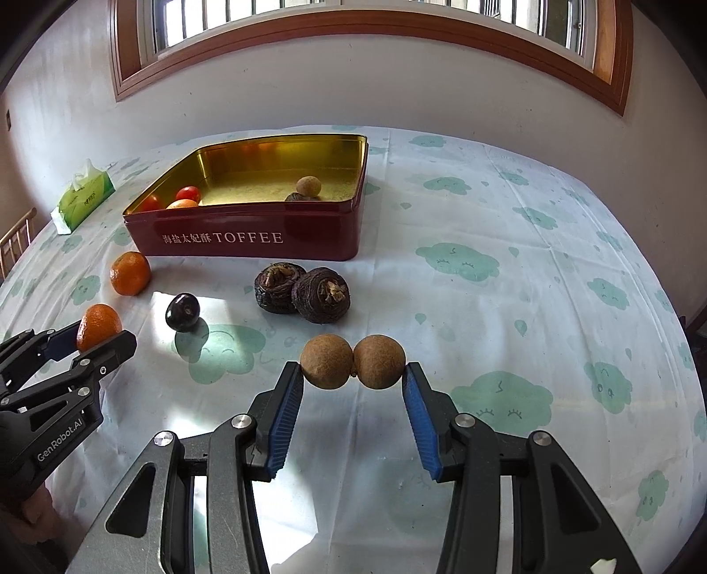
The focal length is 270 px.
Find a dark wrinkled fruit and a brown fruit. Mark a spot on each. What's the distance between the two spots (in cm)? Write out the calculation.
Dark wrinkled fruit: pixel (320, 296), depth ≈ 15.6 cm
Brown fruit: pixel (327, 355), depth ≈ 10.7 cm
Offset in the image plane ≈ 2.6 cm
Depth offset = 15.6 - 10.7 = 4.9 cm
Straight-line distance = √(offset in the image plane² + depth offset²) = √(2.6² + 4.9²) = 5.5 cm
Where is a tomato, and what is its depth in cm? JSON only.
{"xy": [190, 192], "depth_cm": 25.2}
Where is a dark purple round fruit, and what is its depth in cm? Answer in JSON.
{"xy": [182, 311], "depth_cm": 15.4}
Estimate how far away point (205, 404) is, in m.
0.134
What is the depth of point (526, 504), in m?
0.047
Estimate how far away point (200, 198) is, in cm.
28.5
